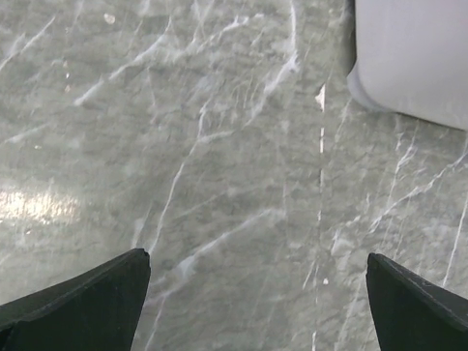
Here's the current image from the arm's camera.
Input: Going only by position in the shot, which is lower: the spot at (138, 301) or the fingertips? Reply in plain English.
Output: In the shot, the spot at (138, 301) appears lower than the fingertips.
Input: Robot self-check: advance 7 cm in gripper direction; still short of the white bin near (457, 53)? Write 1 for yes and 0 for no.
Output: 1
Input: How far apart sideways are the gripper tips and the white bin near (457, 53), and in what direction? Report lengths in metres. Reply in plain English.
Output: With respect to the gripper tips, the lateral displacement of the white bin near (457, 53) is 0.124 m right.
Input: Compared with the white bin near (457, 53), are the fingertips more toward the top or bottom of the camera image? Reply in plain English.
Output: The fingertips are closer to the bottom edge than the white bin near (457, 53).
